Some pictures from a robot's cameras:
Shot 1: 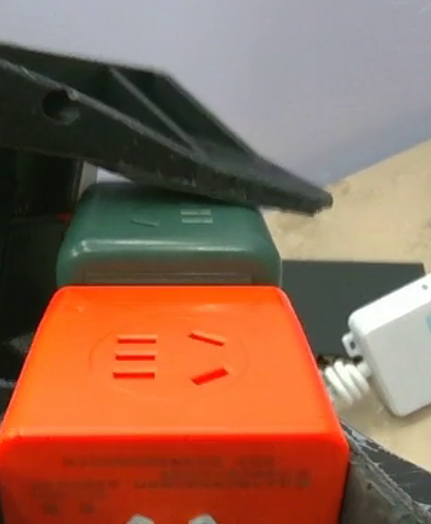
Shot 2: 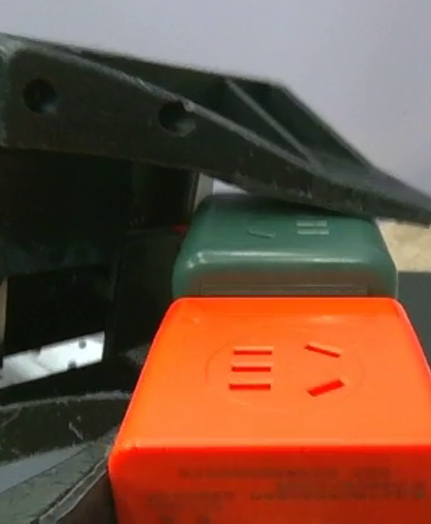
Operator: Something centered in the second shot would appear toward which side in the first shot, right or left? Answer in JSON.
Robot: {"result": "left"}
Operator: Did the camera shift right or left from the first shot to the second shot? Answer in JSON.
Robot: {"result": "left"}
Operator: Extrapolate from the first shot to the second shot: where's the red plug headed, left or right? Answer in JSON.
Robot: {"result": "right"}
